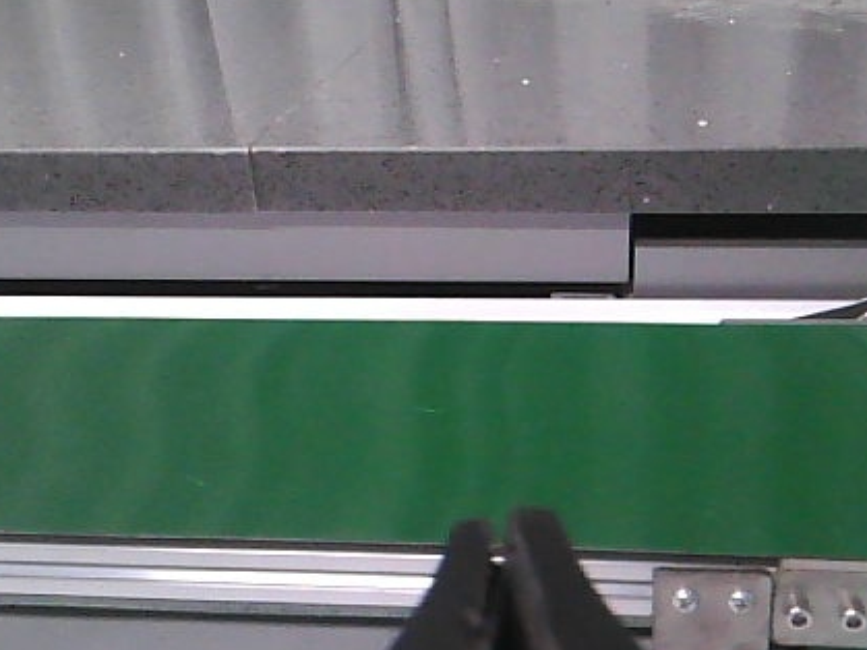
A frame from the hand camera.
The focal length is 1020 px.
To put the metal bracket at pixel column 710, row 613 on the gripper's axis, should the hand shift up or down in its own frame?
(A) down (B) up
(A)
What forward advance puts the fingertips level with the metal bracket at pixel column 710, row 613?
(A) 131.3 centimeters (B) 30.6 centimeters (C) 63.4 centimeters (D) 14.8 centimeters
(D)
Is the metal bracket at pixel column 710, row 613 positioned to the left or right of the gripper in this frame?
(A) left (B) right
(B)
